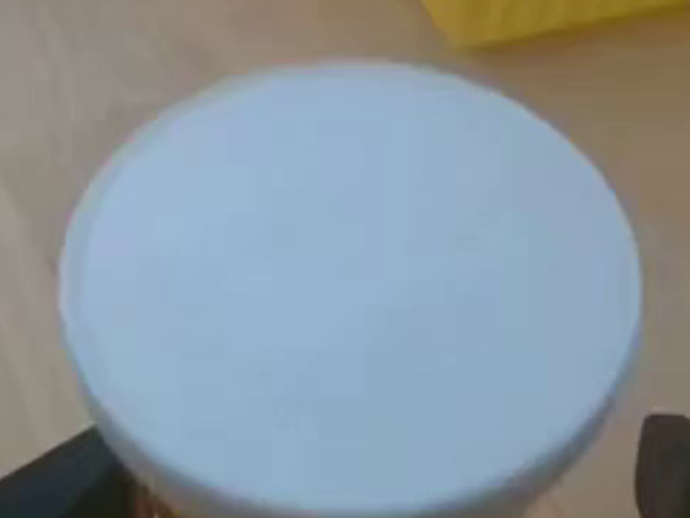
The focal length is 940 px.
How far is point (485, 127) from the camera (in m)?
0.083
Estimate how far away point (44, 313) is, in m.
0.152
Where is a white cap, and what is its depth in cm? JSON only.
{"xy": [353, 316], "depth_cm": 7.1}
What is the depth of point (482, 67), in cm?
18.6
